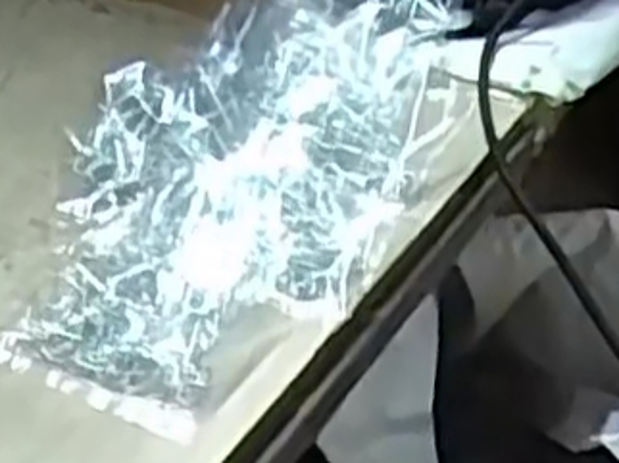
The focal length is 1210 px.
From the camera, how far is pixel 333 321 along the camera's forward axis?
49.9 centimetres

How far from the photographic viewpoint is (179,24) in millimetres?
720

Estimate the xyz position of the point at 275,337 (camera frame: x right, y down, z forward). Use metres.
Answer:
(-0.014, 0.043, 0.493)

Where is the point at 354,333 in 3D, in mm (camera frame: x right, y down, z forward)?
(19, 42, 510)

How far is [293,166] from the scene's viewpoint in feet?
1.864

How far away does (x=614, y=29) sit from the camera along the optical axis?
0.718m

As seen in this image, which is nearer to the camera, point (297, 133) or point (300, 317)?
point (300, 317)

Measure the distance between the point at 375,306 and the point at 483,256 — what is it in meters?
0.241

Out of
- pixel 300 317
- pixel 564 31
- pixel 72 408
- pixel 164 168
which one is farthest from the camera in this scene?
pixel 564 31

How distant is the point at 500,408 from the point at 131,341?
486mm

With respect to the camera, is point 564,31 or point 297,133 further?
point 564,31

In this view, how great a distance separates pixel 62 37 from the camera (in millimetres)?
716

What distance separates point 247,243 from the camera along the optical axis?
517mm

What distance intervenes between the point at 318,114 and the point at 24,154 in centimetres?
15.0

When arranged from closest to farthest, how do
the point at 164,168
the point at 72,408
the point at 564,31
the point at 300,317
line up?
the point at 72,408
the point at 300,317
the point at 164,168
the point at 564,31

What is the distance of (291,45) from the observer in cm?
66.3

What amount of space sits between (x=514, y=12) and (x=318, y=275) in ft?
0.935

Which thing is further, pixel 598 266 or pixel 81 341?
pixel 598 266

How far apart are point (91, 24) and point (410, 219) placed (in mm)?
277

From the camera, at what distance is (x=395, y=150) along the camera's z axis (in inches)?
23.31

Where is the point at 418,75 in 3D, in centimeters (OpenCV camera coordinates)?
(5.8, -8.4, 65.6)

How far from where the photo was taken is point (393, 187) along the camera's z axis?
0.577 meters

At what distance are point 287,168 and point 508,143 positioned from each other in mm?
146
